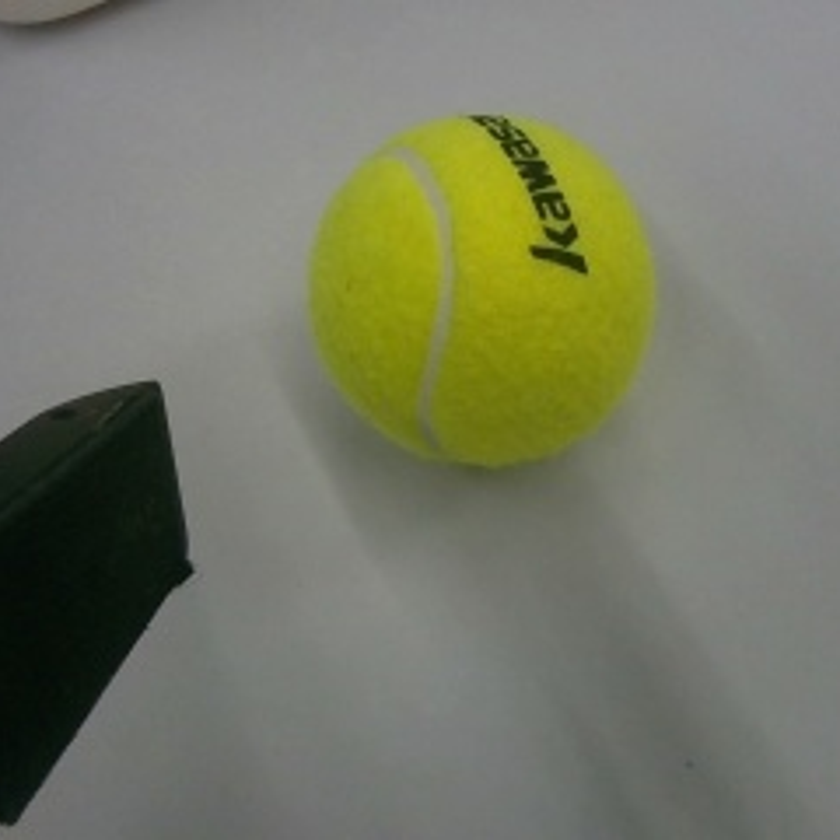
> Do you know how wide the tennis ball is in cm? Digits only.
6.1
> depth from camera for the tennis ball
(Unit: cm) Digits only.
12.0
